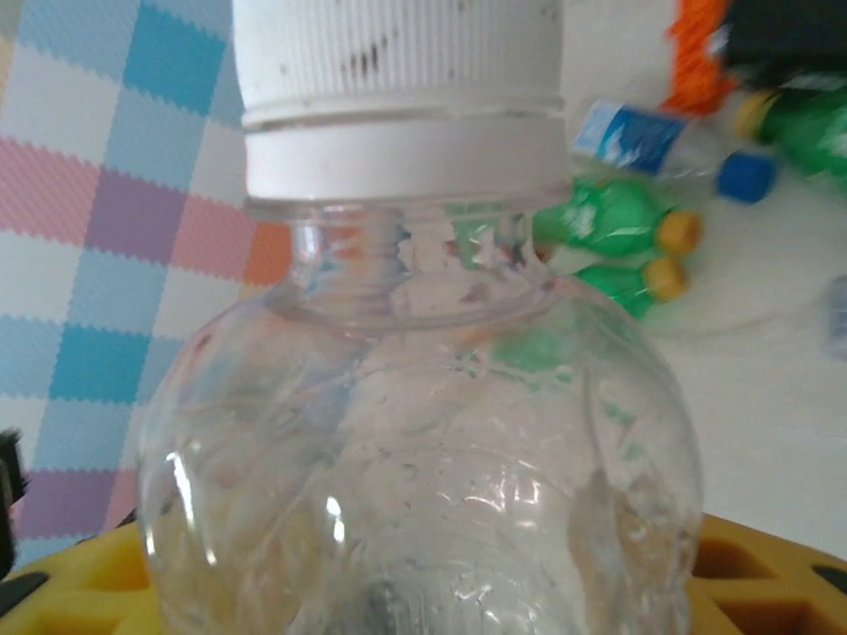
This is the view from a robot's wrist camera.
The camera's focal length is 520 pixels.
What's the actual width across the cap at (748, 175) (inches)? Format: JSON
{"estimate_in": 1.3}
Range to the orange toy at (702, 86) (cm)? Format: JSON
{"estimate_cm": 37.4}
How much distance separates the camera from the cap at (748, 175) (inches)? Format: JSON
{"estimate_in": 12.7}
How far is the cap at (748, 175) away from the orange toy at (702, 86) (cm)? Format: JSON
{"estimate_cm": 9.4}
